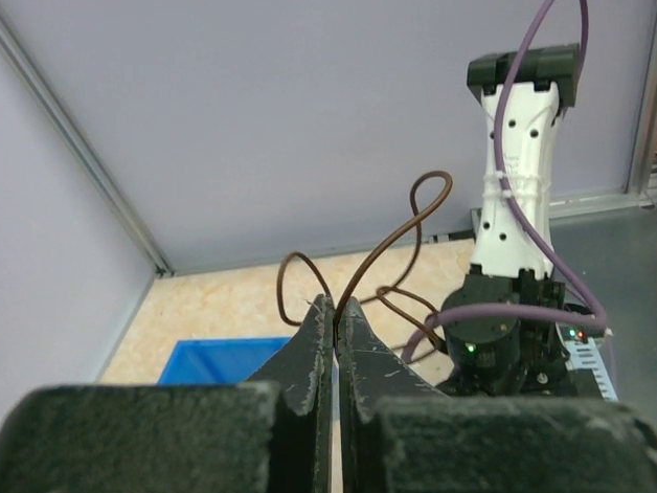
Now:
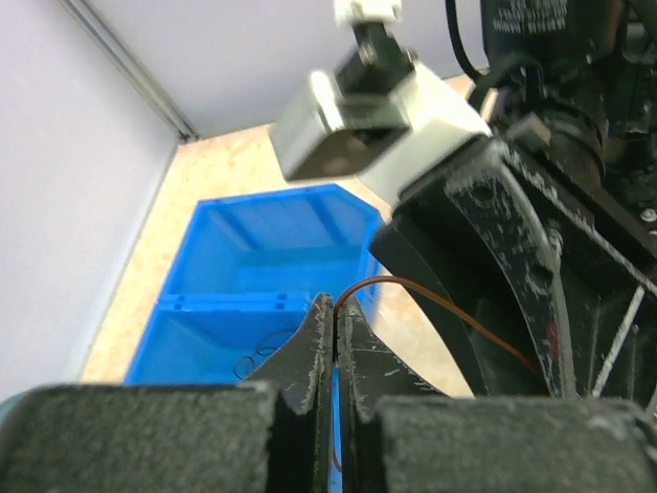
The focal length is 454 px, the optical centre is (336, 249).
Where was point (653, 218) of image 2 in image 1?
[545, 380]
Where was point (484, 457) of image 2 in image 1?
on the gripper
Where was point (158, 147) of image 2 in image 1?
[136, 279]
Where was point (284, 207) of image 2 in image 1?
[254, 353]
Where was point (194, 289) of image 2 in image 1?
hidden
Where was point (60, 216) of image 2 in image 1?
[39, 342]
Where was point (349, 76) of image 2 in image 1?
moved
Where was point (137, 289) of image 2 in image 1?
hidden
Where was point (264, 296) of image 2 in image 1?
hidden
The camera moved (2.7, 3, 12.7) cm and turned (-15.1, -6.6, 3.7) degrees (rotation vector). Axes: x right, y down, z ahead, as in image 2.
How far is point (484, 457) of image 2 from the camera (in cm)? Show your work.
Match in image 1: it moves with the camera, so can't triangulate
Depth by eye ≈ 3.2 cm
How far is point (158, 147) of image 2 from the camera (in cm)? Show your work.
Match in image 1: (136, 279)
Lens distortion: small
With the camera's turn undone = (136, 279) rotated by (15.1, 6.6, -3.7) degrees = (192, 170)
Parallax in x = 192 − 158 = 34 px
Pixels from centre = 192 − 336 = -144 px
Depth = (focal length × move right − pixels from centre × move ahead) ÷ parallax = (454 × 2.7 − (-144) × 12.7) ÷ 34 = (1225.8 − (-1828.8)) ÷ 34 = 3054.6 ÷ 34 = 89.8 cm
